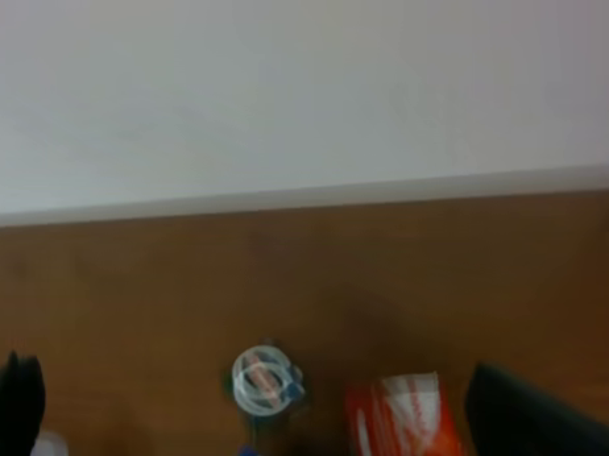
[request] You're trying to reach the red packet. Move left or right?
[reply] right
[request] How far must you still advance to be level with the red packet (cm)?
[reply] 16.5 centimeters
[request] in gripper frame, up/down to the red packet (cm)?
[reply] 21.4 centimeters down
